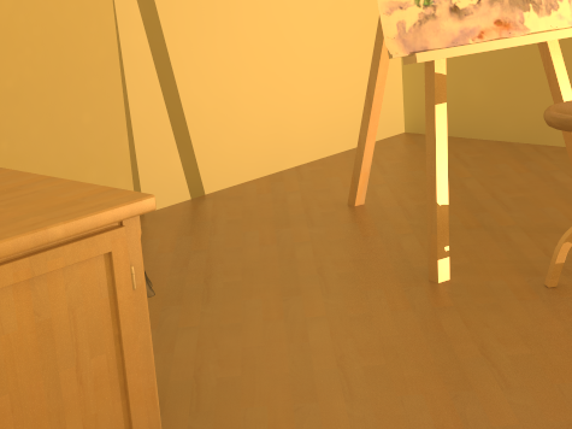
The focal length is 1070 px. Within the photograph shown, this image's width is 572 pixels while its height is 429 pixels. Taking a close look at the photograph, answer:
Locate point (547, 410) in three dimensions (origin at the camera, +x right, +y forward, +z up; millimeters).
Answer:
(618, 2558, -463)

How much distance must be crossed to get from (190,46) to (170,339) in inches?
74.0

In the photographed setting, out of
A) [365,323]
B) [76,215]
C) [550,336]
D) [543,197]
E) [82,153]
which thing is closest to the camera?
[76,215]

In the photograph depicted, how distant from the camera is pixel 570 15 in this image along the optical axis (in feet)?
12.1

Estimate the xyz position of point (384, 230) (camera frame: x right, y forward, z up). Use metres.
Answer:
(0.38, 4.10, -0.06)

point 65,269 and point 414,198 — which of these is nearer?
point 65,269

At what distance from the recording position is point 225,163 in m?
4.93

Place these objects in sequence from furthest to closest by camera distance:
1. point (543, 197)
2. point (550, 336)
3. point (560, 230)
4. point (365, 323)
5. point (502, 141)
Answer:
point (502, 141) > point (543, 197) > point (560, 230) > point (365, 323) > point (550, 336)

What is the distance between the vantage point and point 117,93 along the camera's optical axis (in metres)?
2.67

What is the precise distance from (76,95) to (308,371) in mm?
955

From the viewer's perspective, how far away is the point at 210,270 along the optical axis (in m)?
3.78

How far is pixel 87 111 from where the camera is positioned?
261 cm

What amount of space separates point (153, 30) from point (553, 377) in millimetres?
2479

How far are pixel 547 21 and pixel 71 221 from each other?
2347 mm

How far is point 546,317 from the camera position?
3.13 m

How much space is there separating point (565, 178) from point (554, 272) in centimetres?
140

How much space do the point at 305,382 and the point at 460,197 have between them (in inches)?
74.6

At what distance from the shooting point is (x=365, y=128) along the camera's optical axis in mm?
4294

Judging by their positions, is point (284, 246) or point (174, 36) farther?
point (174, 36)

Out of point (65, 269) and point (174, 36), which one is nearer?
point (65, 269)

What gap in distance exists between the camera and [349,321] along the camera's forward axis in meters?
3.21

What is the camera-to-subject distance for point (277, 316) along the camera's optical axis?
329 centimetres

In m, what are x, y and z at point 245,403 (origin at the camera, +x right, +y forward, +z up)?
(-0.10, 2.71, -0.48)
